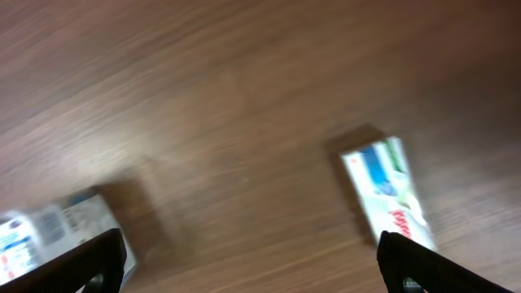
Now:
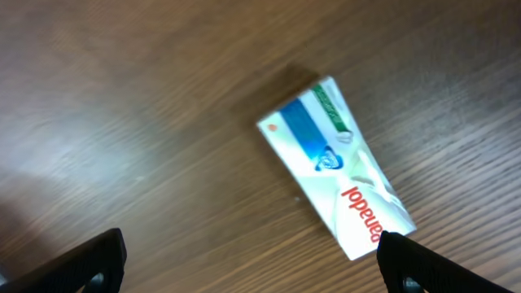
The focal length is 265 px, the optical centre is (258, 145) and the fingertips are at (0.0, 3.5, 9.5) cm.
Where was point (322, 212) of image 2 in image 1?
[374, 223]
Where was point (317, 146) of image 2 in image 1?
[380, 178]
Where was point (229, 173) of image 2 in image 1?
[310, 187]
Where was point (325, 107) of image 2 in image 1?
[389, 153]
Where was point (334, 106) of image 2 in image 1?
[396, 154]
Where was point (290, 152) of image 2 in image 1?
[361, 178]
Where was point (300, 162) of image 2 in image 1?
[366, 186]
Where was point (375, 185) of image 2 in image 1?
[414, 212]
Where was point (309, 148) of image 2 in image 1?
[375, 178]
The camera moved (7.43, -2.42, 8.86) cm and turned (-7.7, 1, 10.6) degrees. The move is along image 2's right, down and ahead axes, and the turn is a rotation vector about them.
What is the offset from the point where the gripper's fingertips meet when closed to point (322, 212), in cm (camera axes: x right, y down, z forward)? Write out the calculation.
In image 1: (374, 223)
Lens distortion: small
Corrected for the turn = (374, 223) rotated by (7.7, -1, -10.6) degrees = (375, 164)
Parallax in x = 375 − 322 = 53 px
Pixels from centre = 375 − 258 = 117 px
Depth = (focal length × move right − pixels from centre × move ahead) / parallax = (265 × 7.43 − 117 × 8.86) / 53 = (1968.95 − 1036.62) / 53 = 932.33 / 53 = 17.6 cm
Right of the camera = (x − centre x) × depth / focal length = (322 − 258) × 17.6 / 265 = 4.3 cm
Down from the camera = (y − centre y) × depth / focal length = (212 − 145) × 17.6 / 265 = 4.4 cm
From the fingertips = (right, down, depth) − fingertips = (4.3, 4.4, 17.6) − (0.0, 3.5, 9.5) = (4.3, 0.9, 8.1) cm
Between the fingers? no
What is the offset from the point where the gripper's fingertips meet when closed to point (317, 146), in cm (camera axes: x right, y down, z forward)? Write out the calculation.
In image 1: (380, 178)
Lens distortion: small
Corrected for the turn = (380, 178) rotated by (7.7, -1, -10.6) degrees = (375, 120)
Parallax in x = 375 − 317 = 58 px
Pixels from centre = 375 − 258 = 117 px
Depth = (focal length × move right − pixels from centre × move ahead) / parallax = (265 × 7.43 − 117 × 8.86) / 58 = (1968.95 − 1036.62) / 58 = 932.33 / 58 = 16.1 cm
Right of the camera = (x − centre x) × depth / focal length = (317 − 258) × 16.1 / 265 = 3.6 cm
Down from the camera = (y − centre y) × depth / focal length = (146 − 145) × 16.1 / 265 = 0.1 cm
From the fingertips = (right, down, depth) − fingertips = (3.6, 0.1, 16.1) − (0.0, 3.5, 9.5) = (3.6, -3.4, 6.6) cm
Between the fingers? no
